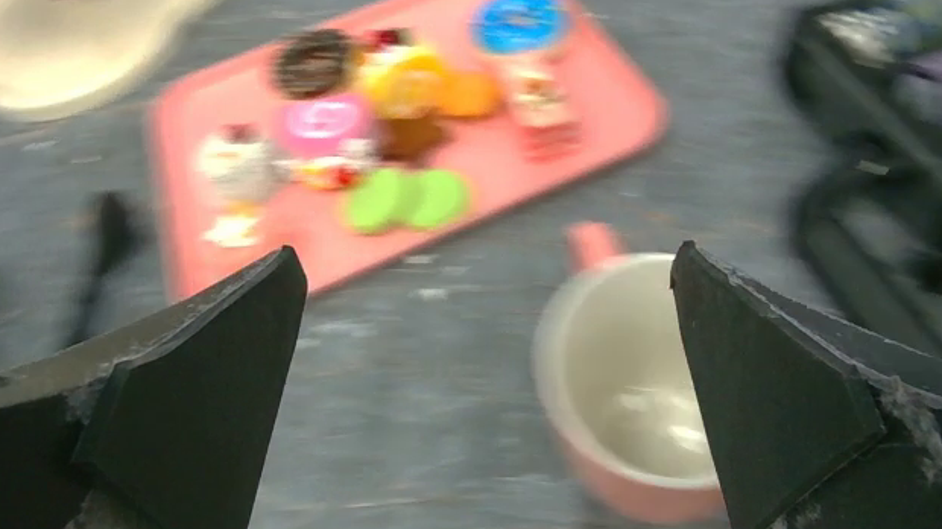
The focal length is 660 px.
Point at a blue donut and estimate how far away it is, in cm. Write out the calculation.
Position in the image: (521, 20)
Endpoints: (474, 29), (564, 12)
Apparent size = √((564 − 474)² + (29 − 12)²) = 92 px
Actual size ≈ 6.2 cm
Depth = focal length × actual size ÷ apparent size = 660 × 6.2 ÷ 92 = 44.5 cm
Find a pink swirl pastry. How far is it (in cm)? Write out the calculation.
Position in the image: (315, 125)
Endpoints: (274, 136), (372, 116)
Apparent size = √((372 − 274)² + (136 − 116)²) = 100 px
Actual size ≈ 6.1 cm
Depth = focal length × actual size ÷ apparent size = 660 × 6.1 ÷ 100 = 40.3 cm
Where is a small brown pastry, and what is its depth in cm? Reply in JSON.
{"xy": [315, 61], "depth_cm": 44.4}
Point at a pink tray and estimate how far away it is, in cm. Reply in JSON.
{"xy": [225, 95], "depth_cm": 47.8}
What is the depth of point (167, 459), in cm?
8.7
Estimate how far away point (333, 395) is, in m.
0.33
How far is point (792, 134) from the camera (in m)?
0.40
